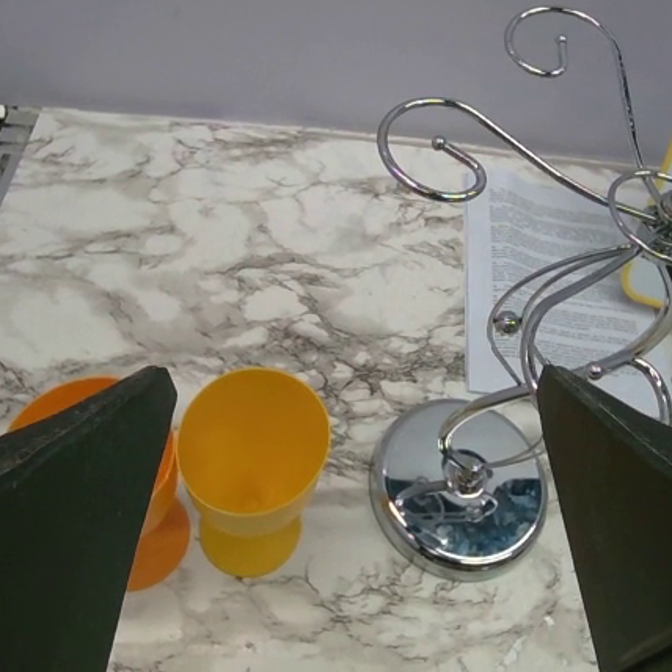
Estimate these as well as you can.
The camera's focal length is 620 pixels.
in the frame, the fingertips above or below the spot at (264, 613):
Above.
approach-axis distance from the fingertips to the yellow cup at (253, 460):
4 in.
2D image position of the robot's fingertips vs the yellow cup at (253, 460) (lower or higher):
Higher.
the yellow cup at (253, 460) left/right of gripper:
Left.
